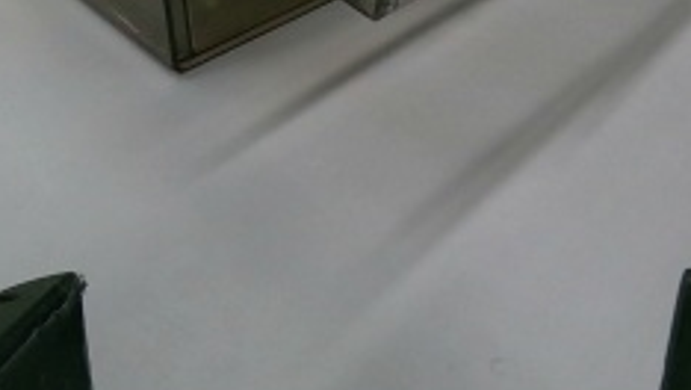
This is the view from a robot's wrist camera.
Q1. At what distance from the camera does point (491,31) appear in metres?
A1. 0.273 m

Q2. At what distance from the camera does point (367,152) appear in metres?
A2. 0.219 m

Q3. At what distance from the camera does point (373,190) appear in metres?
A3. 0.207 m

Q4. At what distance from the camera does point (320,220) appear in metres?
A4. 0.197 m

